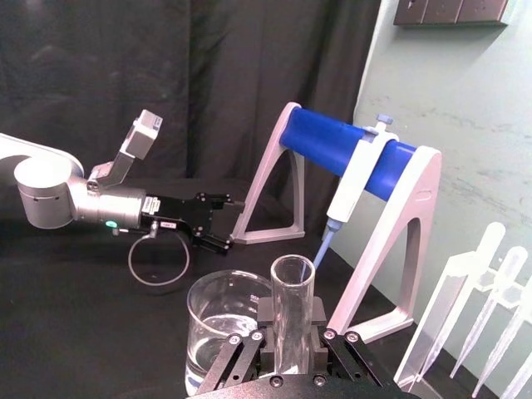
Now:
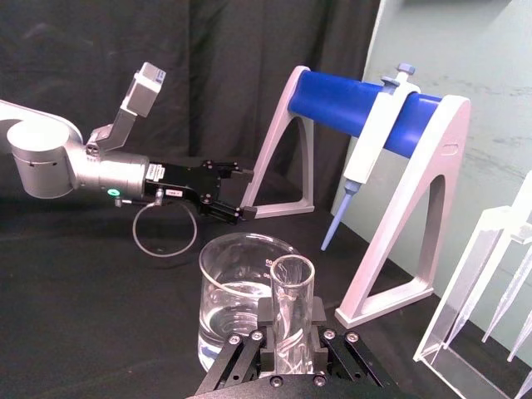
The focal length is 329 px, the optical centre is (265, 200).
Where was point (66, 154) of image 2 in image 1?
[68, 189]
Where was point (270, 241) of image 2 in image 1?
[254, 278]
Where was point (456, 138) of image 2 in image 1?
[430, 185]
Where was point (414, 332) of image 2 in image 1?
[392, 363]
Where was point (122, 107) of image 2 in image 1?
[121, 150]
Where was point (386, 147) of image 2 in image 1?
[366, 189]
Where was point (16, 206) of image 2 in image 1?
[18, 230]
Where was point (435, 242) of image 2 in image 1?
[413, 276]
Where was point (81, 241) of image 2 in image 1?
[79, 267]
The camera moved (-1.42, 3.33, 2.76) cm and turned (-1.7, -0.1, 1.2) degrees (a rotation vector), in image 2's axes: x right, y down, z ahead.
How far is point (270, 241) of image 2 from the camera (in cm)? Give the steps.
Same point in image 1: (254, 278)
Lens distortion: small
Corrected for the turn = (254, 278) rotated by (1.7, 0.1, -1.2) degrees = (256, 268)
Shift in y = 268 - 241 = 27 px
Pixels from centre = 268 - 200 = 68 px
Depth = (focal length * move down - pixels from centre * move ahead) / shift = (329 * 3.33 - 68 * 2.76) / 27 = (1095.57 - 187.68) / 27 = 907.89 / 27 = 33.6 cm
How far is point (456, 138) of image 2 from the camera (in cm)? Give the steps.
Same point in image 1: (430, 185)
Lens distortion: small
Corrected for the turn = (430, 185) rotated by (1.7, 0.1, -1.2) degrees = (431, 172)
Shift in y = 172 - 138 = 34 px
Pixels from centre = 172 - 200 = -28 px
Depth = (focal length * move down - pixels from centre * move ahead) / shift = (329 * 3.33 - (-28) * 2.76) / 34 = (1095.57 - (-77.28)) / 34 = 1172.85 / 34 = 34.5 cm
